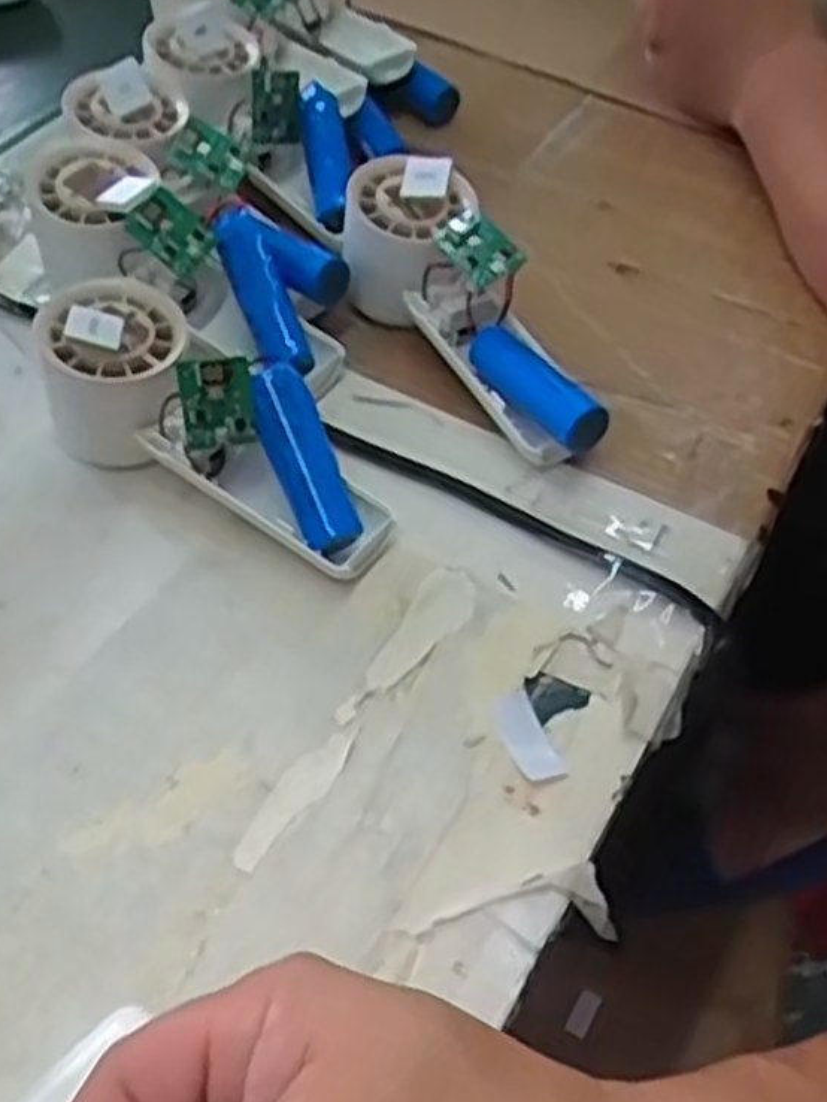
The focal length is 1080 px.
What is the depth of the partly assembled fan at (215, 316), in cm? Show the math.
Edge pixels: (53, 142), (317, 397)
Actual span ~ 16.4 cm
Span in the image = sqrt((317 - 53)**2 + (397 - 142)**2) = 367 px
Distance from the camera = focal length * actual span / span in the image = 1080 * 16.4 / 367 = 48.3 cm
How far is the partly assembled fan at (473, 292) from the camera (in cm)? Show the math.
Edge pixels: (359, 167), (582, 457)
Actual span ~ 15.8 cm
Span in the image = sqrt((582 - 359)**2 + (457 - 167)**2) = 366 px
Distance from the camera = focal length * actual span / span in the image = 1080 * 15.8 / 366 = 46.6 cm
